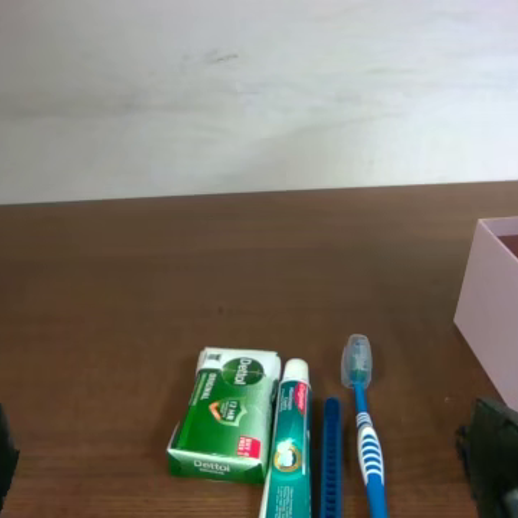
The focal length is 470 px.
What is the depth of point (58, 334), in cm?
39.9
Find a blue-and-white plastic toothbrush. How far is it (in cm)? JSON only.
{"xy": [357, 353], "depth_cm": 32.5}
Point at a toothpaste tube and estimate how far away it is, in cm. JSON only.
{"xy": [287, 495], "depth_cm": 24.7}
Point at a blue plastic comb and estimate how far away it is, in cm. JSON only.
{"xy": [331, 453], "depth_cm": 27.4}
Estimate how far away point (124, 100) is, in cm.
57.3
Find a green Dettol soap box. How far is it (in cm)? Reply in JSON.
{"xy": [219, 441], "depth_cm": 26.4}
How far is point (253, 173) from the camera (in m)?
0.620
